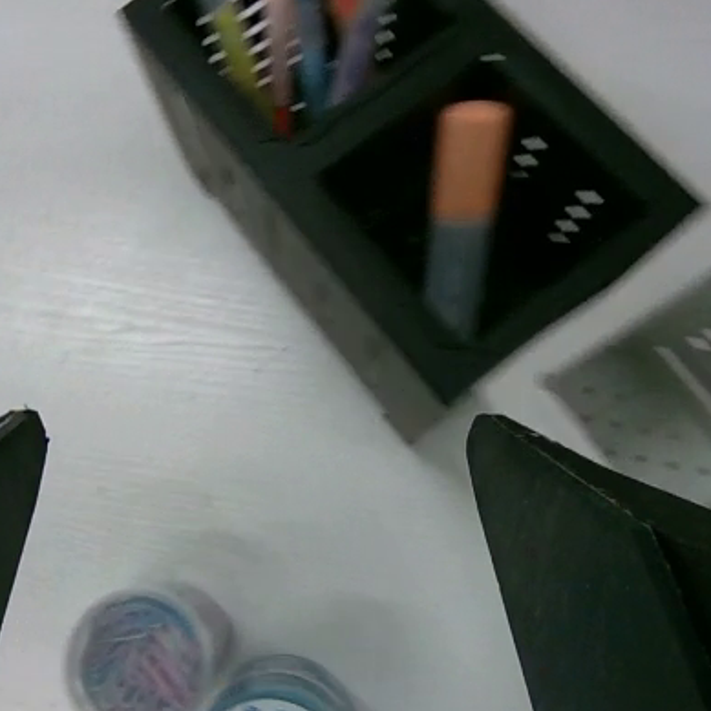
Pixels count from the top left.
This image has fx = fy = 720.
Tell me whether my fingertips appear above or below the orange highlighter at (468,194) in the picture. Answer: below
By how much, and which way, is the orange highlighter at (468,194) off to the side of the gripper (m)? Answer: right 0.078
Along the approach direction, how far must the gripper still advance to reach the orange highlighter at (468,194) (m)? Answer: 0.128
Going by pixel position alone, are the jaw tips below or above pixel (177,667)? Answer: above
